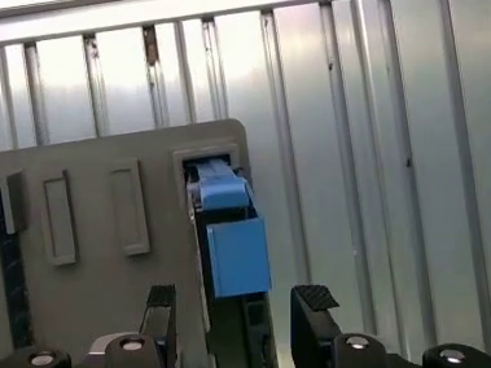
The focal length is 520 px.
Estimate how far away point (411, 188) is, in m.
0.35
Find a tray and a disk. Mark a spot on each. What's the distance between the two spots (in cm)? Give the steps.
Tray: pixel (78, 184), depth ≈ 33.2 cm
Disk: pixel (226, 241), depth ≈ 18.3 cm
Offset in the image plane ≈ 8.9 cm
Depth offset = 33.2 - 18.3 = 14.9 cm
Total distance = √(offset in the image plane² + depth offset²) = √(8.9² + 14.9²) = 17.4 cm
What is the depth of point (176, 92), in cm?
34.2
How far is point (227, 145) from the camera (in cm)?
32.7
